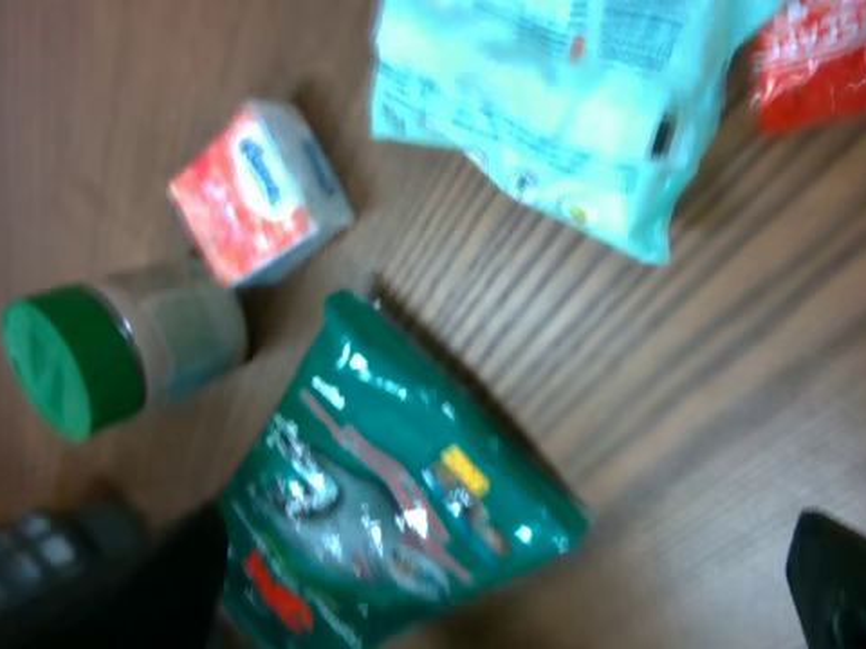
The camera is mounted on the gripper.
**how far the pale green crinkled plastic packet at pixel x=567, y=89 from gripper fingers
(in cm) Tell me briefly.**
Around 11.3 cm, I'd say.

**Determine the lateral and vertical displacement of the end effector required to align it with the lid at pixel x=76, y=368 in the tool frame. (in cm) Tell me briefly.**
Shift 17.5 cm left and 4.3 cm down.

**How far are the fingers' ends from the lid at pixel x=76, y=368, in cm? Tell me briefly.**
22.3 cm, roughly.

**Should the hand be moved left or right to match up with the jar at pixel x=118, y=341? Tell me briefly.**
Left, no doubt.

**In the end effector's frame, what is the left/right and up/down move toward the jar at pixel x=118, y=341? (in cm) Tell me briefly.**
The gripper should go 16.6 cm left and 3.8 cm down.

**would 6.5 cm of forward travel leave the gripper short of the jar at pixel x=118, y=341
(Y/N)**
Y

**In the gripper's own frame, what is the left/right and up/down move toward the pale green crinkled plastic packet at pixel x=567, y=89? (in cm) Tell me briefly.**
It's 1.5 cm right and 6.3 cm up.

